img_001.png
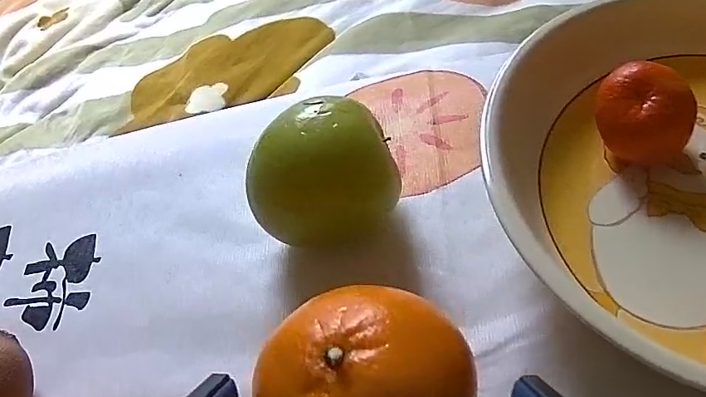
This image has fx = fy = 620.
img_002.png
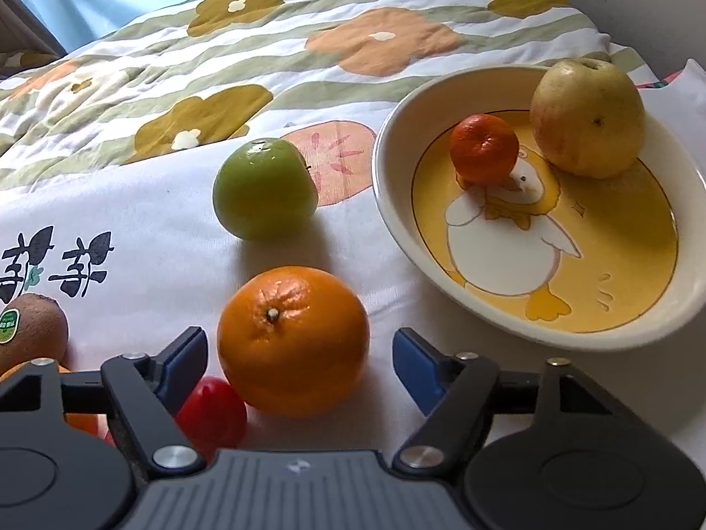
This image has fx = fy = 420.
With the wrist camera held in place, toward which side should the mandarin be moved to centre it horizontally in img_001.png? left
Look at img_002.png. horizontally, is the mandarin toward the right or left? right
